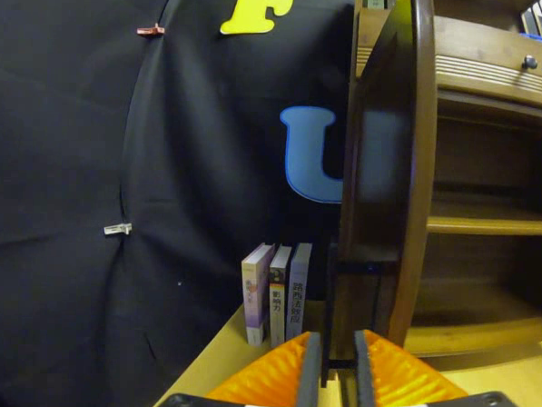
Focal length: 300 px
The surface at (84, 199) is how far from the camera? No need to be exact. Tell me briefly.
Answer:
Maybe 28 in.
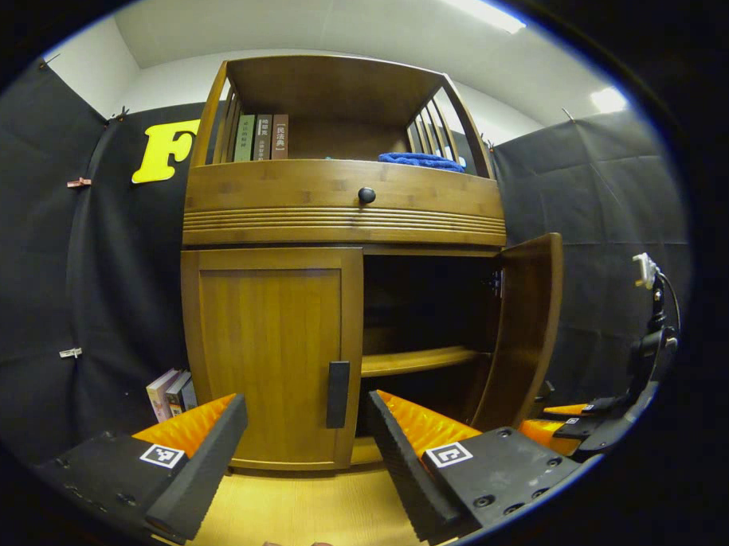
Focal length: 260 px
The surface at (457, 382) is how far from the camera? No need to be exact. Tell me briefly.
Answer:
Maybe 22 in.
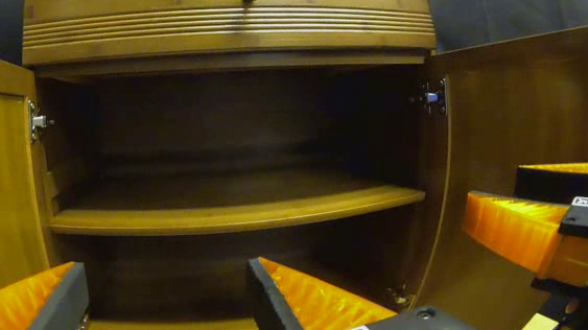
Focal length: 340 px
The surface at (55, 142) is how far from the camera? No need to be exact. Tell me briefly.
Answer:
Maybe 15 in.
